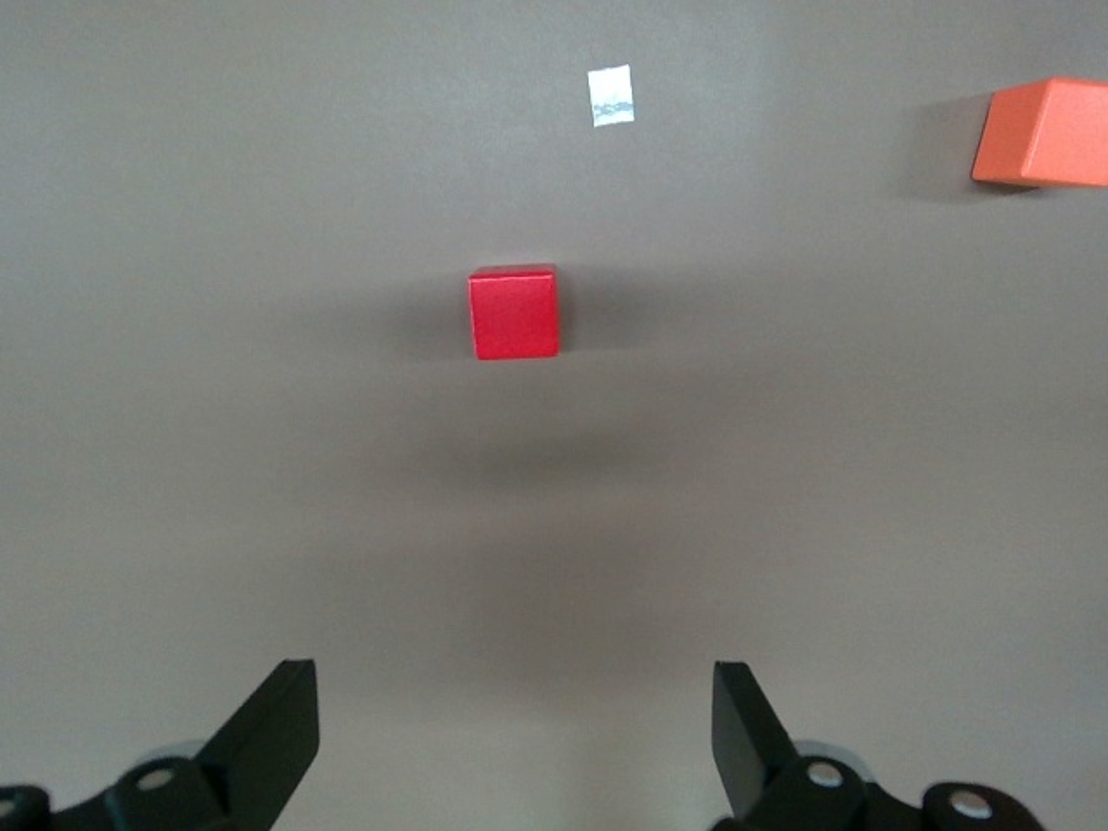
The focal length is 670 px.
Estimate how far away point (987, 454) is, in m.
0.46
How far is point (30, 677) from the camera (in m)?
0.52
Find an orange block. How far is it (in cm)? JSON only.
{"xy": [1044, 132], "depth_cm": 35.2}
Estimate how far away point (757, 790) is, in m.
0.12
